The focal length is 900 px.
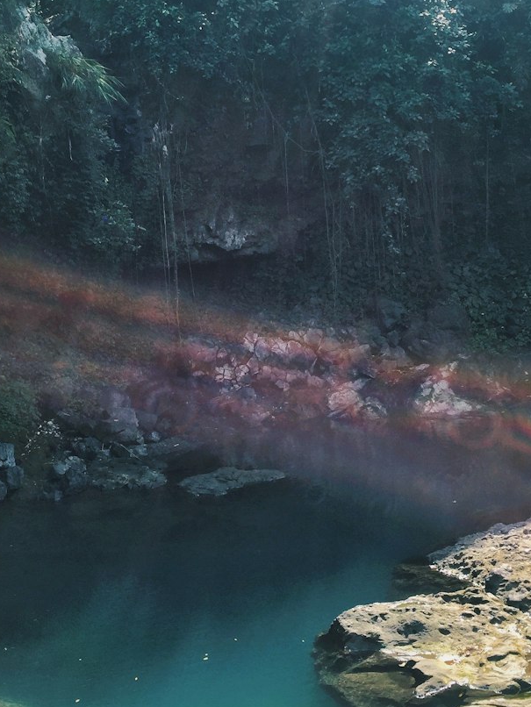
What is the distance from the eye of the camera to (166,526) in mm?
14811

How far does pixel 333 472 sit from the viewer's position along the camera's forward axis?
18.3 m

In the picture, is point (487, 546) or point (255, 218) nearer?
point (487, 546)

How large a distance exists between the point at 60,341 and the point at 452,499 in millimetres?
9581

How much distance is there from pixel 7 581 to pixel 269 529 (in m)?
4.47

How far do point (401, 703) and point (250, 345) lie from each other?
552 inches

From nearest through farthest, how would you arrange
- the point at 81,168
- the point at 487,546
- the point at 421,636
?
1. the point at 421,636
2. the point at 487,546
3. the point at 81,168

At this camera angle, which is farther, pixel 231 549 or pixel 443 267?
pixel 443 267

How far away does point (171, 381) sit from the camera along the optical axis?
2113 centimetres

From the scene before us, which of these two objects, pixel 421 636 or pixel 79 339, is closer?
pixel 421 636

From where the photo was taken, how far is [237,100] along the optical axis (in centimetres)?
2303

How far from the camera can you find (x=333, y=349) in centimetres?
2210

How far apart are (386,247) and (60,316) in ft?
27.8

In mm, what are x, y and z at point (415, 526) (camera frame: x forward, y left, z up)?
(14669, -2388, -2780)

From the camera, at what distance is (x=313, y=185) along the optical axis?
77.8 ft

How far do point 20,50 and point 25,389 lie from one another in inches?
273

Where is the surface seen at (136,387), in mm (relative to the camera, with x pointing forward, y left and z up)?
(20460, 2972, -775)

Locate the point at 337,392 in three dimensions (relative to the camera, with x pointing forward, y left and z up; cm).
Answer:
(2130, -167, -91)

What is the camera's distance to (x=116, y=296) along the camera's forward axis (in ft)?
71.2

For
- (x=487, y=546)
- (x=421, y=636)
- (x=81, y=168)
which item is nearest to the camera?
(x=421, y=636)

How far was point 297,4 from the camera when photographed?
22.4 meters

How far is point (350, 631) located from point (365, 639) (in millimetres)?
187

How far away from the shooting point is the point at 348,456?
19.2 m
